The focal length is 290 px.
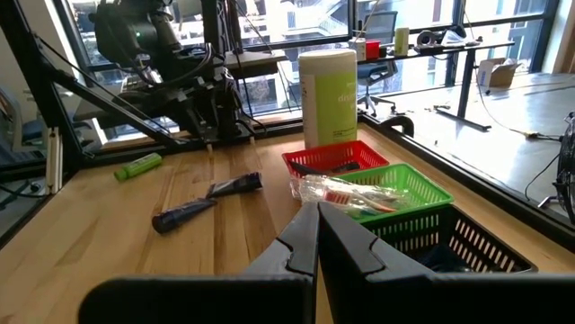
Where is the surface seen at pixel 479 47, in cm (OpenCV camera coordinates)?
(167.9, -103.9, 261.0)

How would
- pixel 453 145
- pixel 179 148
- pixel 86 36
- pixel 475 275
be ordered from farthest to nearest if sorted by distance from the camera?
pixel 86 36, pixel 453 145, pixel 179 148, pixel 475 275

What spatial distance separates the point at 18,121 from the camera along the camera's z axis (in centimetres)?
224.1

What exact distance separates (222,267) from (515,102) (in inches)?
164.46

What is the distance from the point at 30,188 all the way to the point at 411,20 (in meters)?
3.897

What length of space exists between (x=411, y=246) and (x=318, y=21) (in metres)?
3.390

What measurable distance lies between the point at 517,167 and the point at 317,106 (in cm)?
229.5

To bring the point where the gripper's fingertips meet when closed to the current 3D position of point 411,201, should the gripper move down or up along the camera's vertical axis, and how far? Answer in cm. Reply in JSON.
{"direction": "down", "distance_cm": 3.5}

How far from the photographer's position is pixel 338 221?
0.280ft

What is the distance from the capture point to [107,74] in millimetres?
3098

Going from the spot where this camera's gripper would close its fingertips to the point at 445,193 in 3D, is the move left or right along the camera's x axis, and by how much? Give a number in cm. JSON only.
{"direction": "right", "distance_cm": 17.9}

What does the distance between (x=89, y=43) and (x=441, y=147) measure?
3.581 metres

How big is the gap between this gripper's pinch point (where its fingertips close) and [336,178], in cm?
31.1

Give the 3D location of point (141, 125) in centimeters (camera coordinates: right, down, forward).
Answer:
(-35.7, -8.6, 67.9)

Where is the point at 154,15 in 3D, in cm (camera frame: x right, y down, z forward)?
(-22.3, -23.4, 46.2)

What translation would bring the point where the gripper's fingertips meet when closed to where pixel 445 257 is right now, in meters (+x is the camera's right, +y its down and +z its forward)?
(0.160, 0.089, 0.217)

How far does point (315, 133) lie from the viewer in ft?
1.787

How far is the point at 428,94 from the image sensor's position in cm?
377.3

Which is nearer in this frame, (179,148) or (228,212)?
(228,212)

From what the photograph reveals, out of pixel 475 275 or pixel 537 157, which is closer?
pixel 475 275

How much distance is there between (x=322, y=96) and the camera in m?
0.510

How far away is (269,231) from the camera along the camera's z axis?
0.415m

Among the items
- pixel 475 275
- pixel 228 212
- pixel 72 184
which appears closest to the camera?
pixel 475 275

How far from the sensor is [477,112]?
324.9 cm

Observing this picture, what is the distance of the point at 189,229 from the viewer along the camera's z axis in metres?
0.436

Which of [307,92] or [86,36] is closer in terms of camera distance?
[307,92]

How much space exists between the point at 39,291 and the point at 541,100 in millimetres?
4532
